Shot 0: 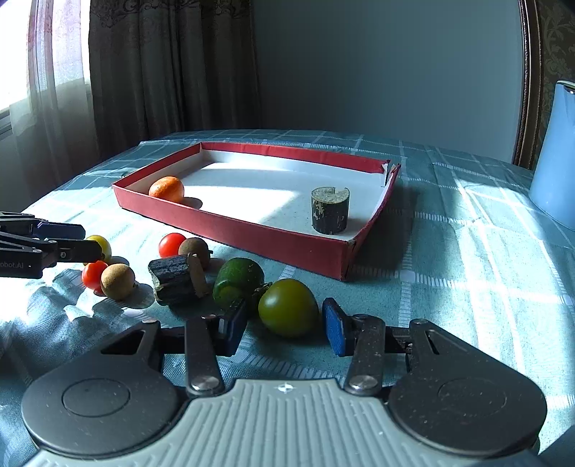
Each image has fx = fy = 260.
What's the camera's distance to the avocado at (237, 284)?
Its depth is about 164 mm.

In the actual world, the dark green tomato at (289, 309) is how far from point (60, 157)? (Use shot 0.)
It comes to 976 mm.

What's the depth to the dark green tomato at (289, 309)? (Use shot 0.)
That's 144 mm.

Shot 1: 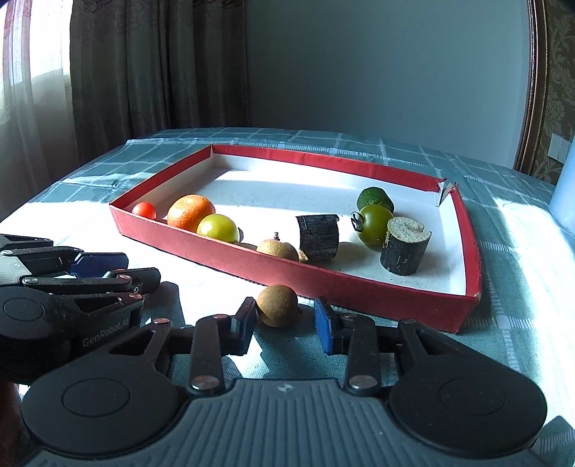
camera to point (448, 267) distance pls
Around 200 mm.

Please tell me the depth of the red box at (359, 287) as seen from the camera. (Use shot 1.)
147 mm from the camera.

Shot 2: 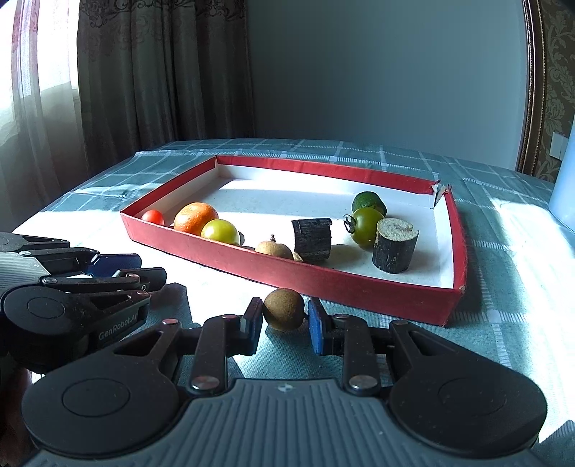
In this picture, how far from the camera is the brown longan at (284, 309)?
I'd estimate 133 mm.

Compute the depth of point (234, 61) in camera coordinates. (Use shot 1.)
1066 mm from the camera.

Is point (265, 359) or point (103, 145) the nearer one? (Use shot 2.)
The closer one is point (265, 359).

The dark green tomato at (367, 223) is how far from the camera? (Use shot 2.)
The camera is 224 mm from the dark green tomato at (367, 223).

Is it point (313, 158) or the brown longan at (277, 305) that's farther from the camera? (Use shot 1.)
Point (313, 158) is the more distant one.

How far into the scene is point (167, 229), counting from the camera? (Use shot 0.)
269 mm.

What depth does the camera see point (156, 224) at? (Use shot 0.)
The depth is 280 mm.

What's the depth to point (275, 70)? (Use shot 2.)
1084 mm, roughly.

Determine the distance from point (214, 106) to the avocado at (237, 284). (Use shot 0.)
Just about 1207 mm.

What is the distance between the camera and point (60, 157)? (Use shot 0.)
Its depth is about 653 mm.

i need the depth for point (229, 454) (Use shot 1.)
Maybe 36 mm.

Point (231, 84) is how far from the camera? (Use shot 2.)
Roughly 1112 mm from the viewpoint.

